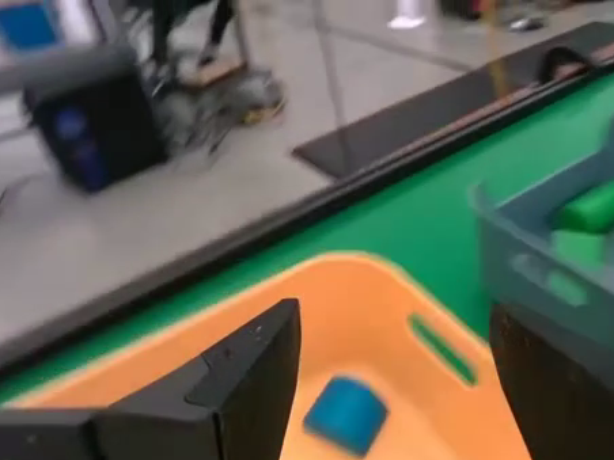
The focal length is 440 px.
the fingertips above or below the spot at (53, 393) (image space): above
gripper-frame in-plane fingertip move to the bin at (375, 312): right by 0.003 m, then down by 0.063 m
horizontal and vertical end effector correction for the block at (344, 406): left by 0.014 m, then down by 0.108 m
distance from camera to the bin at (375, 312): 0.247 m
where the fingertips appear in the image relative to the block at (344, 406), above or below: above
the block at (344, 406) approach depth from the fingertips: 0.101 m
